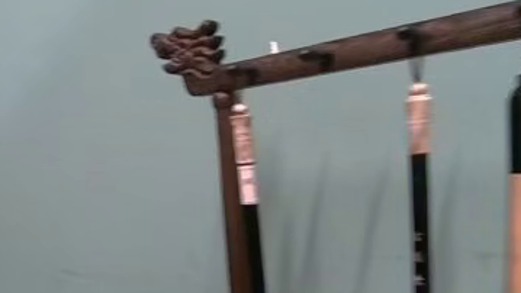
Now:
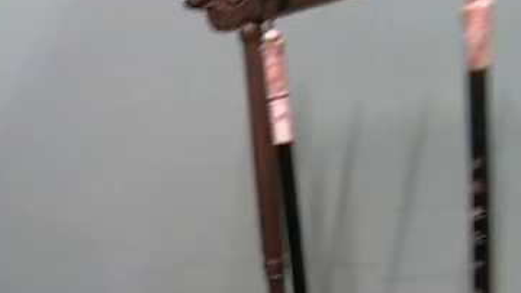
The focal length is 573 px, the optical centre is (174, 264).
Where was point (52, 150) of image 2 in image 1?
[37, 183]
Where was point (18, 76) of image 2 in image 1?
[6, 111]
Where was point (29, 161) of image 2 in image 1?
[14, 192]
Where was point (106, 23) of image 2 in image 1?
[92, 68]
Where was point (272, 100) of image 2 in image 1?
[240, 165]
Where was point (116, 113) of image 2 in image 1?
[99, 153]
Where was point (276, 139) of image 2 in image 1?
[244, 200]
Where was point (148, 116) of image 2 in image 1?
[130, 157]
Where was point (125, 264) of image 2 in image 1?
out of view
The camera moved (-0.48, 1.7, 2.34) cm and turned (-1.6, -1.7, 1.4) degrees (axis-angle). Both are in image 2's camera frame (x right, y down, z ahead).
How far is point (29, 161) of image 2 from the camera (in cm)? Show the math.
Match in image 1: (14, 192)
Lens distortion: small
Corrected for the turn = (14, 192) rotated by (1.6, 1.7, -1.4) degrees = (30, 180)
Disparity in y = 180 − 161 = 19 px
Pixels from centre = 180 − 264 = -84 px
Depth = (focal length × move down − pixels from centre × move ahead) / disparity = (573 × 1.7 − (-84) × 2.34) / 19 = (974.1 − (-196.56)) / 19 = 1170.66 / 19 = 61.6 cm
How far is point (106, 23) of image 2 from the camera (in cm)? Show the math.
Match in image 1: (92, 68)
Lens distortion: small
Corrected for the turn = (92, 68) rotated by (1.6, 1.7, -1.4) degrees = (104, 53)
Disparity in y = 53 − 23 = 30 px
Pixels from centre = 53 − 264 = -211 px
Depth = (focal length × move down − pixels from centre × move ahead) / disparity = (573 × 1.7 − (-211) × 2.34) / 30 = (974.1 − (-493.74)) / 30 = 1467.84 / 30 = 48.9 cm
